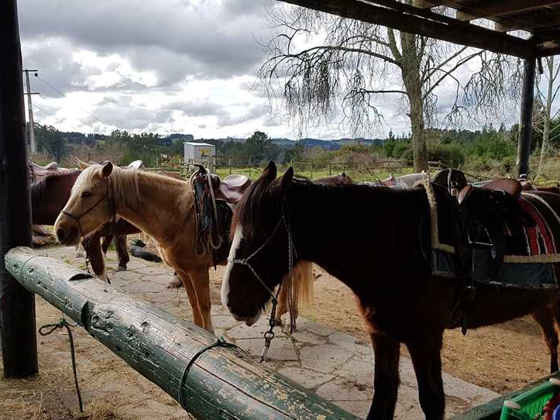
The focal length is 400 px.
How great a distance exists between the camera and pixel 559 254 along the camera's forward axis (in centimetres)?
224

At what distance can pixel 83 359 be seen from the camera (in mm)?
3467

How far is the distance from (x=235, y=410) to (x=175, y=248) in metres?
2.72

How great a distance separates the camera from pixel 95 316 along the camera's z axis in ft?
6.26

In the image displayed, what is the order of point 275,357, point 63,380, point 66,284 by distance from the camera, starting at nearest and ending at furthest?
point 66,284
point 63,380
point 275,357

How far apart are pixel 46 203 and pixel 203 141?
2148 cm

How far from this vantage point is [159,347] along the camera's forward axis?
1.49 meters

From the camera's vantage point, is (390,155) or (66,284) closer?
(66,284)

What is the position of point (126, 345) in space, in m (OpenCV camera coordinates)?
(-0.64, 0.56, 1.66)

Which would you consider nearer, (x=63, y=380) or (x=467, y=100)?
(x=63, y=380)

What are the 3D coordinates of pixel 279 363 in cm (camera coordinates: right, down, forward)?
(-1, 137, 353)

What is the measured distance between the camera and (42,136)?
30651 millimetres

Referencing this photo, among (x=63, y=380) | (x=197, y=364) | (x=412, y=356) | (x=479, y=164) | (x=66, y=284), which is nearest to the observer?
(x=197, y=364)

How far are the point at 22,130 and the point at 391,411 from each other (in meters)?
2.89

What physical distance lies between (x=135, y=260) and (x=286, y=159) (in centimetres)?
978

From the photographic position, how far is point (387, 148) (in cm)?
1694

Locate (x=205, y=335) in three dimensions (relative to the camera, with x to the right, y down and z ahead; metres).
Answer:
(-0.27, 0.46, 1.45)

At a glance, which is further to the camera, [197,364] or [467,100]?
[467,100]

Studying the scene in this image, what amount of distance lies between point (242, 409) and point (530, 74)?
578cm

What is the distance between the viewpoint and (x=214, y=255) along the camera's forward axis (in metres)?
3.76

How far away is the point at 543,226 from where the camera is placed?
2284 mm

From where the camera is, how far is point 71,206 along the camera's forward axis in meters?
3.42

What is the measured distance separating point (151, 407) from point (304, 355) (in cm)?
148
